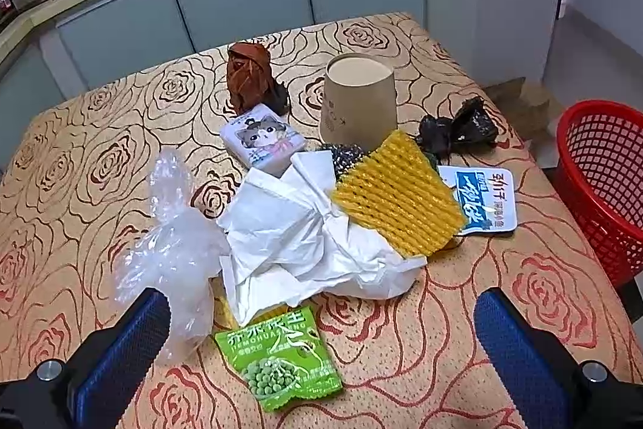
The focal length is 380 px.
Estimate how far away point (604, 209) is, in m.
0.253
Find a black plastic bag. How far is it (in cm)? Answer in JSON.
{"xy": [460, 132], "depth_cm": 29.5}
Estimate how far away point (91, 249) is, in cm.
30.2
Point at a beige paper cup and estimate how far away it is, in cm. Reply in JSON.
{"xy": [360, 102], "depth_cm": 26.5}
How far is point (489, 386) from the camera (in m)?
0.188
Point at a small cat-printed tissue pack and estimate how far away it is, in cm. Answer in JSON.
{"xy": [263, 141], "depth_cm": 31.7}
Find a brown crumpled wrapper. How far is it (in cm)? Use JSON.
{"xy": [251, 77], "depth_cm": 32.7}
